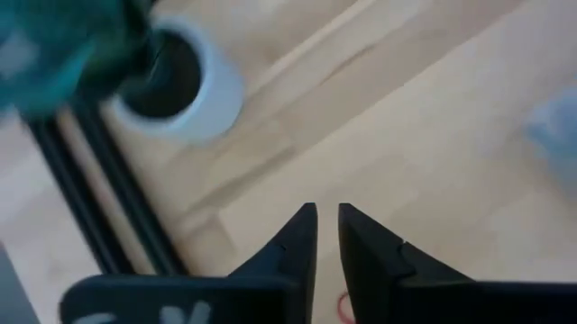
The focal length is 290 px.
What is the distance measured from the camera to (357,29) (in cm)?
28.7

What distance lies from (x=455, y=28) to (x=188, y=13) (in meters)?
0.275

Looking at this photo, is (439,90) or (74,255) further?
(74,255)

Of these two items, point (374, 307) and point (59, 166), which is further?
point (59, 166)

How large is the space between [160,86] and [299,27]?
0.152m

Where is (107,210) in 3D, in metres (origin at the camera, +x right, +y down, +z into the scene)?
(-0.200, 0.049, 0.316)

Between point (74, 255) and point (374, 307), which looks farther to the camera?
point (74, 255)

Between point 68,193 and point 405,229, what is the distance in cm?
34.6

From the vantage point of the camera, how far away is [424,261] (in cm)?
6.3

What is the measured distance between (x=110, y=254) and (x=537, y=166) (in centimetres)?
41.3

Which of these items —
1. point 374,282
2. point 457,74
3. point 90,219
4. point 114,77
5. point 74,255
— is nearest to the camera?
point 374,282

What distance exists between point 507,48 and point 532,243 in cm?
17.5

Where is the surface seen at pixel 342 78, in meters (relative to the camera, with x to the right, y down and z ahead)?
(0.050, -0.085, 0.287)

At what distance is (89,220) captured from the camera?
0.996 feet

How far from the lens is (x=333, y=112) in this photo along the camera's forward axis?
0.941 feet

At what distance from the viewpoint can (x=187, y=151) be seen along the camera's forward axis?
1.023 feet

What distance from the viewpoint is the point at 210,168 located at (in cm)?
30.6

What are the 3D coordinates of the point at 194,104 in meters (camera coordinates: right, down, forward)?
(-0.077, -0.048, 0.233)

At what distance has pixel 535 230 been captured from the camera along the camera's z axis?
0.818 feet

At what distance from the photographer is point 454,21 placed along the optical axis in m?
0.271

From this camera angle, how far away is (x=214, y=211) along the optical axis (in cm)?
30.3

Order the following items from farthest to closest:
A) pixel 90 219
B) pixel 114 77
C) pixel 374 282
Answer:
pixel 90 219 → pixel 114 77 → pixel 374 282

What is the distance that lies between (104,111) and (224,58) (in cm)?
15.8
